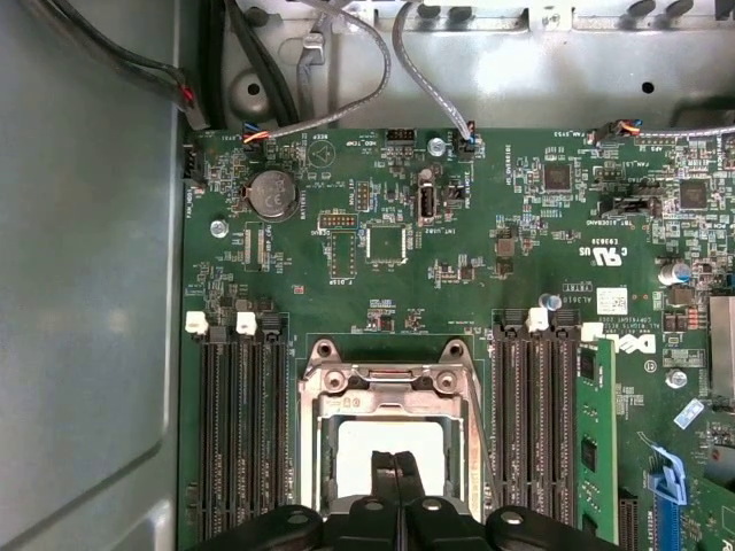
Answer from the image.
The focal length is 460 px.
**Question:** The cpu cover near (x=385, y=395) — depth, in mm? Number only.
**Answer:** 186

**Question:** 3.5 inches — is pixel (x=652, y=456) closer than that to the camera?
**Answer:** nope

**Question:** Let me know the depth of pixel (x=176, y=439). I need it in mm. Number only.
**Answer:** 194

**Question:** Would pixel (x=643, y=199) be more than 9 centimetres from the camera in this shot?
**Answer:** yep

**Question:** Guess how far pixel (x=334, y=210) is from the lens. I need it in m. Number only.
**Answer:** 0.198

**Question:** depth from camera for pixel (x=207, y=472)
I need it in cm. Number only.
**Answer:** 19.1

